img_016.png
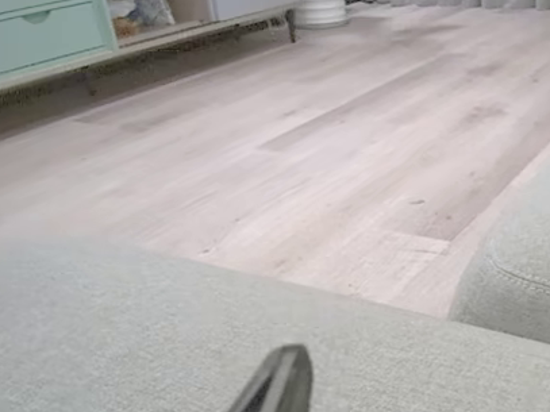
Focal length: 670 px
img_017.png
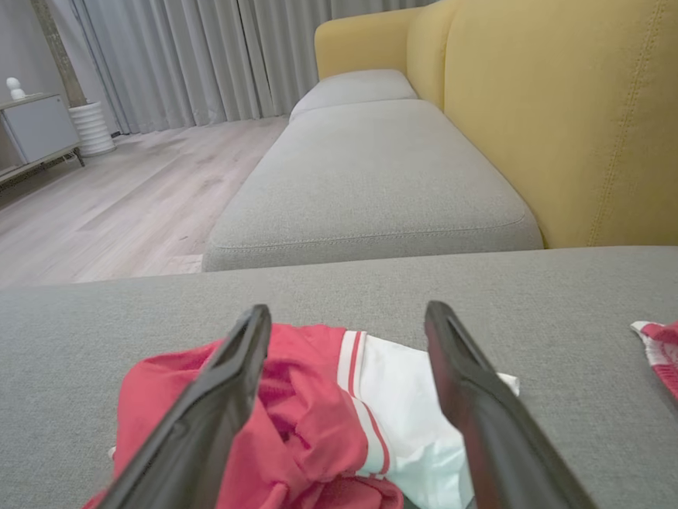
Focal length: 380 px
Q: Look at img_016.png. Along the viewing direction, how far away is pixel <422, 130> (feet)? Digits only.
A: 6.2
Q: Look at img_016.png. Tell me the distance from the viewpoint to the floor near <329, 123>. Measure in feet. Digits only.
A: 6.7
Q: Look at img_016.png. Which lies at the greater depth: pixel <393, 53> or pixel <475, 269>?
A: pixel <393, 53>
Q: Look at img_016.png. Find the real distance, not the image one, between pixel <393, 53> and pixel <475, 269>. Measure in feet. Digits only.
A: 7.9
